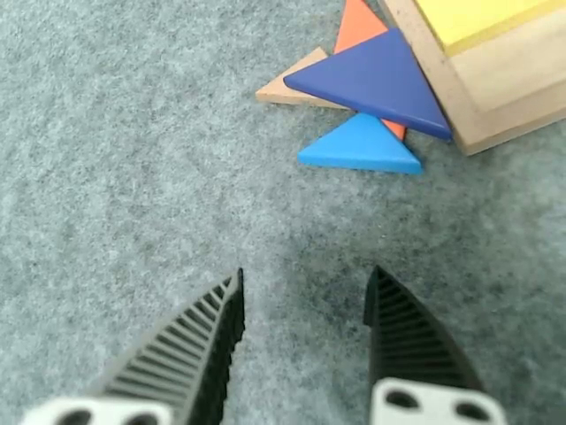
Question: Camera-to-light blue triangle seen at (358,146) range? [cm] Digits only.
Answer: 14.2

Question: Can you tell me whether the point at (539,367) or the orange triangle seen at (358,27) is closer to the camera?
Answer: point at (539,367)

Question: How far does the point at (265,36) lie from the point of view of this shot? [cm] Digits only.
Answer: 17.6

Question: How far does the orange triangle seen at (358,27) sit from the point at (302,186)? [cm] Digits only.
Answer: 6.5

